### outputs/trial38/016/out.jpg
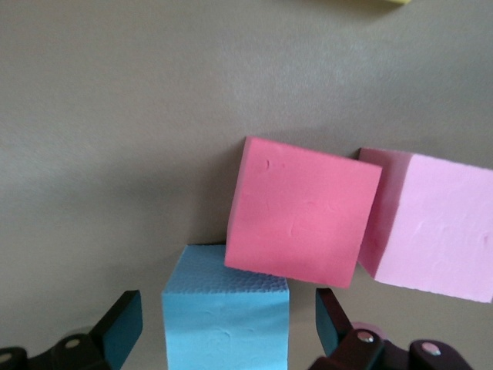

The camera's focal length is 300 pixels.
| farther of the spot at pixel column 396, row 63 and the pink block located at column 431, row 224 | The spot at pixel column 396, row 63. |
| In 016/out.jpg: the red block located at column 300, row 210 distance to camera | 130mm. |
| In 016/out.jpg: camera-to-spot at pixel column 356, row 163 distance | 128mm. |
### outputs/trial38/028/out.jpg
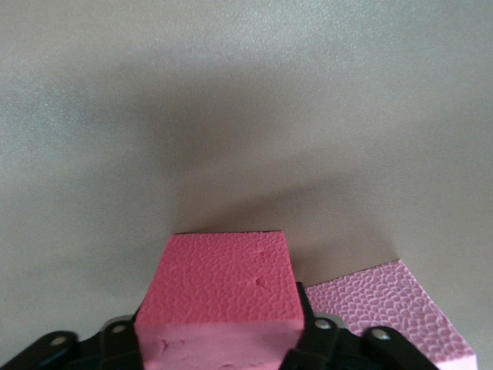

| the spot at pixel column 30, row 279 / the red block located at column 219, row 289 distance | 118mm. |
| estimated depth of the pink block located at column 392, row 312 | 140mm. |
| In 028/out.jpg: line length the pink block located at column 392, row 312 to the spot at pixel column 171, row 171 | 125mm. |
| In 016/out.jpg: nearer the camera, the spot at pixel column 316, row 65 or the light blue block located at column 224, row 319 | The light blue block located at column 224, row 319. |
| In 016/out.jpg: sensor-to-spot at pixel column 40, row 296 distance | 196mm. |
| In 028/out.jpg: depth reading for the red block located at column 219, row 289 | 117mm. |
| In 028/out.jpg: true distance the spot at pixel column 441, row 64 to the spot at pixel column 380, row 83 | 27mm. |
